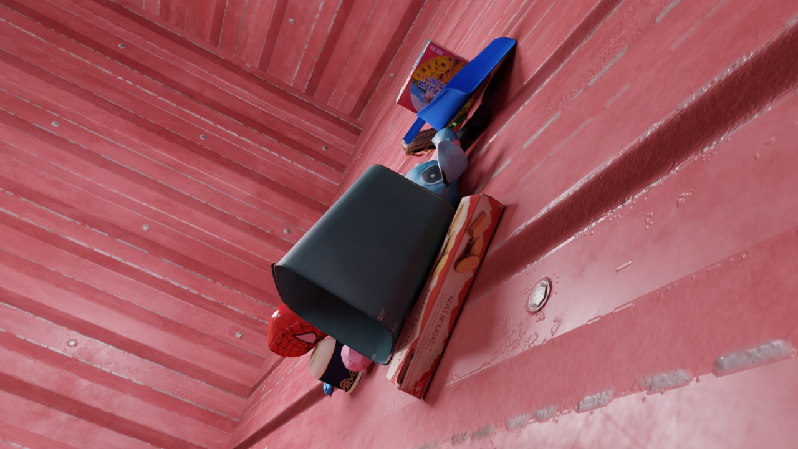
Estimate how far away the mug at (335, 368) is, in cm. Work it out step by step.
Opposite edges: (311, 351), (358, 381)
True span ≈ 10.5 cm
Span in pixels = √((358 - 311)² + (381 - 351)²) = 56 px
Focal length ≈ 570 px
Distance = focal length · true span / span in pixels = 570 · 10.5 / 56 = 106.9 cm
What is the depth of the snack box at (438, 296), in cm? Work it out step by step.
Opposite edges: (487, 195), (402, 391)
True span ≈ 28.4 cm
Span in pixels = √((487 - 402)² + (391 - 195)²) = 214 px
Distance = focal length · true span / span in pixels = 570 · 28.4 / 214 = 75.6 cm
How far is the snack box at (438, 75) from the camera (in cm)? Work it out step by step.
Opposite edges: (448, 49), (413, 113)
True span ≈ 15.2 cm
Span in pixels = √((448 - 413)² + (113 - 49)²) = 73 px
Distance = focal length · true span / span in pixels = 570 · 15.2 / 73 = 118.7 cm
